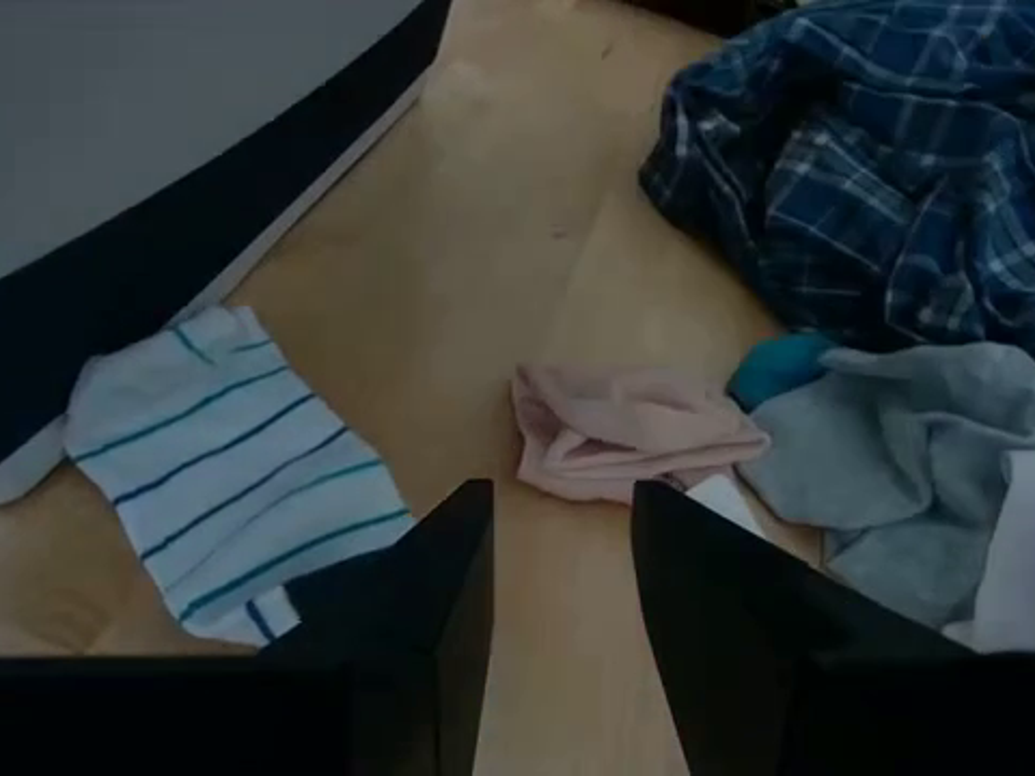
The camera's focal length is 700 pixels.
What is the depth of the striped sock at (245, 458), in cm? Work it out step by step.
Actual span ≈ 7.9 cm
Edge pixels: (128, 537), (327, 404)
Span in the image = √((327 - 128)² + (537 - 404)²) = 239 px
Distance = focal length × actual span / span in the image = 700 × 7.9 / 239 = 23.1 cm
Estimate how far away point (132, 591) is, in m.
0.21
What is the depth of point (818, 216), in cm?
34.3
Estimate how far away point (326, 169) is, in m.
0.33
